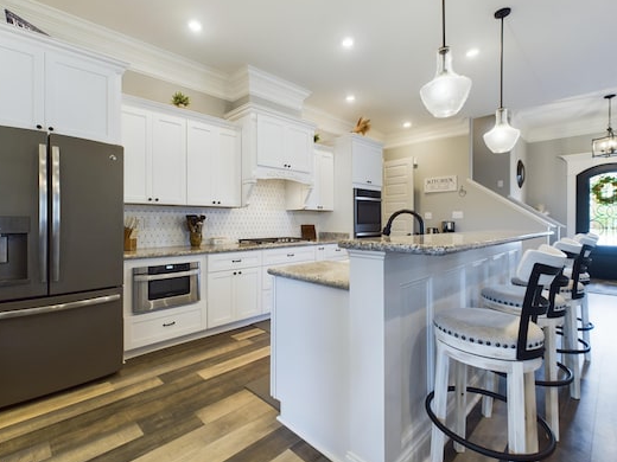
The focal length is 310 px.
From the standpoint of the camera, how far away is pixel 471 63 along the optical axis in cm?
362

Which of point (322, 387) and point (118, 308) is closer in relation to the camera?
point (322, 387)

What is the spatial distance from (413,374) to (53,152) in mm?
2532

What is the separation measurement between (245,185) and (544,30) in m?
3.44

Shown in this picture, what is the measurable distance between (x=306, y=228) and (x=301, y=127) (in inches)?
60.5

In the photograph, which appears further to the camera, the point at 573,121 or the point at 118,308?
the point at 573,121

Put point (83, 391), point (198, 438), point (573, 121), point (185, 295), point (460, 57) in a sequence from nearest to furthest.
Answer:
point (198, 438) < point (83, 391) < point (185, 295) < point (460, 57) < point (573, 121)

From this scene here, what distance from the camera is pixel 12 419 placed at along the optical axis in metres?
1.83

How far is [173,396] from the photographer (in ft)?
6.92

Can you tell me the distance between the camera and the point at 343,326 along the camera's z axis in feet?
4.98

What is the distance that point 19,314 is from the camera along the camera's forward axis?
1877 mm

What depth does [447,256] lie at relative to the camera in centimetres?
176

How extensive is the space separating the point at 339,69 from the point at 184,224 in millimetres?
2641

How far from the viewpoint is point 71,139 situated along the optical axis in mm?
2003

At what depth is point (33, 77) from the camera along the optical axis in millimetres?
1961

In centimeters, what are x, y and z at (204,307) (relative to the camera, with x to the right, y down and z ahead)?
(-104, 75, 305)

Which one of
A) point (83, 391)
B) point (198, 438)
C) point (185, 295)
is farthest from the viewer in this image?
point (185, 295)

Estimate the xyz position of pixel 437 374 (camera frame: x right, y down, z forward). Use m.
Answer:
(0.57, 0.64, 1.44)

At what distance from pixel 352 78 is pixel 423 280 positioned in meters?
3.28

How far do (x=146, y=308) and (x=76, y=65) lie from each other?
1.99 m

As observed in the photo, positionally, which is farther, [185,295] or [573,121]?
[573,121]

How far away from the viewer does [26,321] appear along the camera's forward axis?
1.92m

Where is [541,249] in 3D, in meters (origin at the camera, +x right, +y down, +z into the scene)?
(1.36, 0.10, 1.86)
